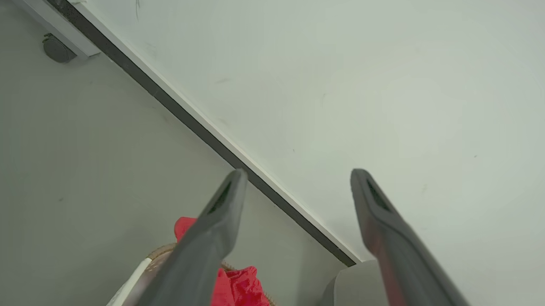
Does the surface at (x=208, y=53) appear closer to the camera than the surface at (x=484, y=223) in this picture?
Yes
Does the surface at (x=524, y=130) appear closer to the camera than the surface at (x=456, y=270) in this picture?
Yes
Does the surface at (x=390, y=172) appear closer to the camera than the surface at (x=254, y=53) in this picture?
No
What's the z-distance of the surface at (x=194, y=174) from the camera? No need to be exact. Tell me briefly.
Around 72 cm.
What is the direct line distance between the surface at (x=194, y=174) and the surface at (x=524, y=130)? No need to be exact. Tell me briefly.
I'd say 89 cm.
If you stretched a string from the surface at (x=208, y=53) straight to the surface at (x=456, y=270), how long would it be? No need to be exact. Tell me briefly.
Close to 114 cm.
